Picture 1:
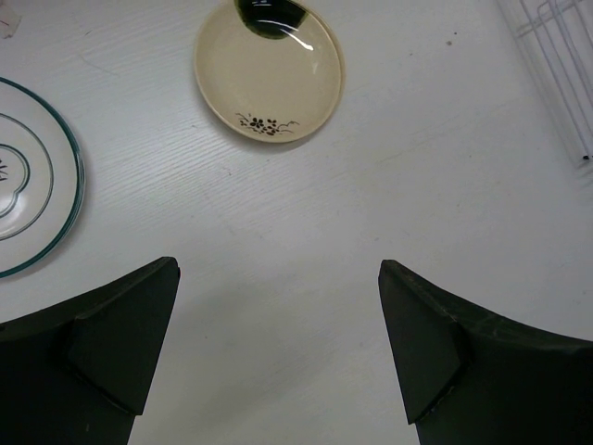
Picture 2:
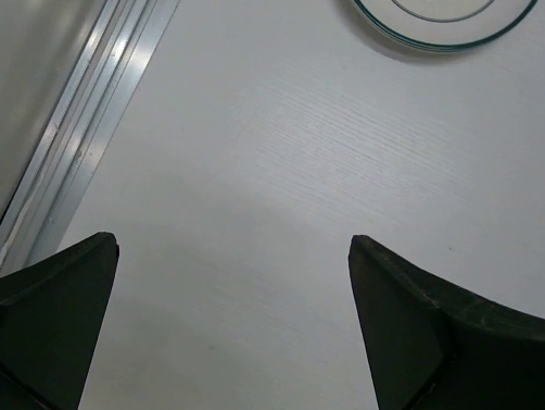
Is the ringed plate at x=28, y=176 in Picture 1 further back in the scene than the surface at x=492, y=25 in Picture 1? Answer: no
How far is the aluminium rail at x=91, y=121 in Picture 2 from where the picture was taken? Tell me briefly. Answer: Close to 36 cm.
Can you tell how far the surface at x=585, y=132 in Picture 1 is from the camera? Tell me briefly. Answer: 49 cm, roughly.
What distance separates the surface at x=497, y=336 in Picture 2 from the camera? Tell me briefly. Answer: The camera is 6 cm from the surface at x=497, y=336 in Picture 2.
